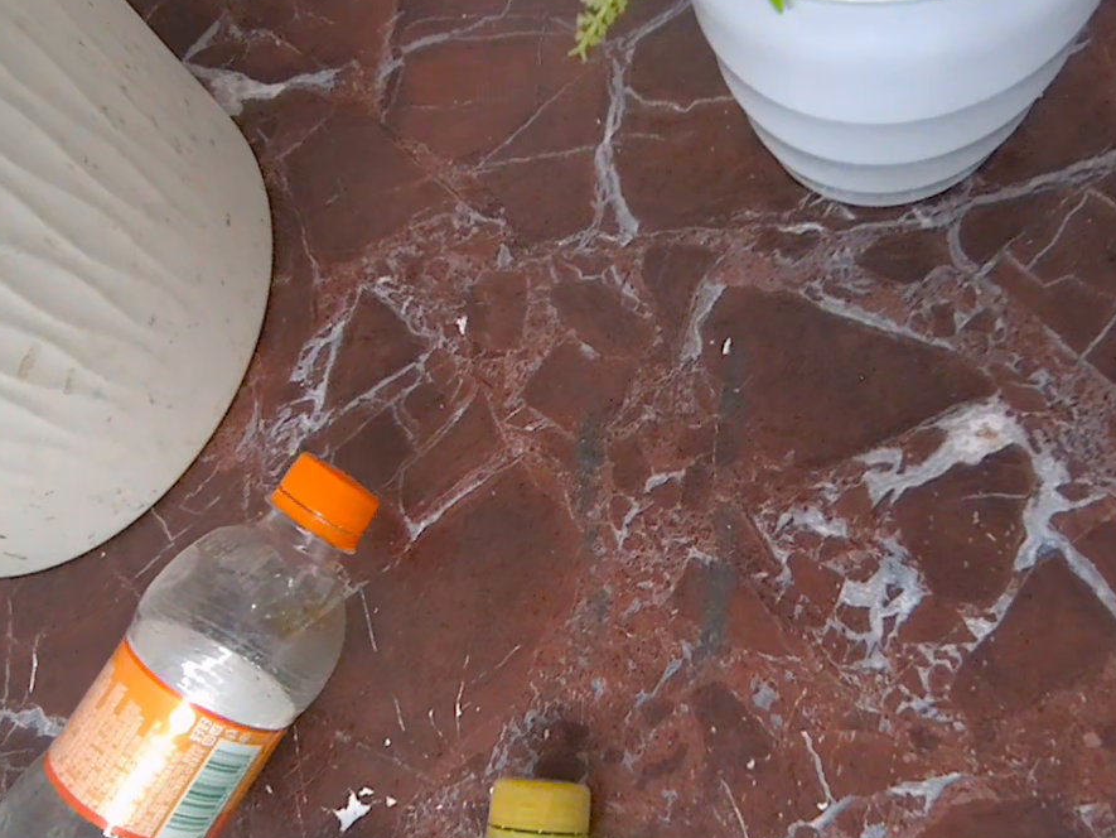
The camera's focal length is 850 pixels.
In a left-to-right scan of the image, is the orange-label bottle seen at (149,765) met before or after the midpoint?
Answer: before
Facing the same way as the lens, would the pot seen at (880,87) be off to your right or left?
Answer: right
